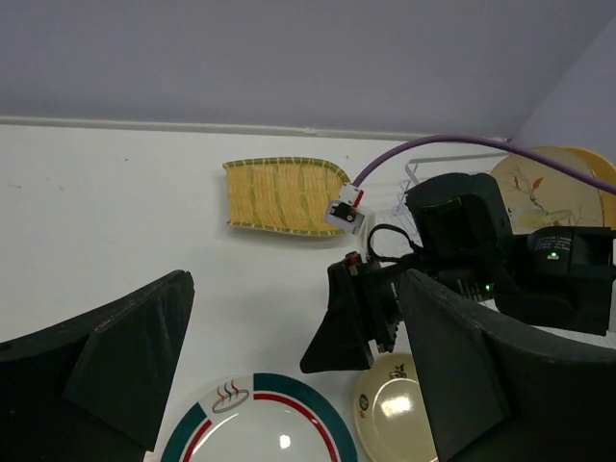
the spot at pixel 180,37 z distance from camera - 56.9 cm
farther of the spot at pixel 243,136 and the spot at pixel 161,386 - The spot at pixel 243,136
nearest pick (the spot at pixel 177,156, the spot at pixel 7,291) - The spot at pixel 7,291
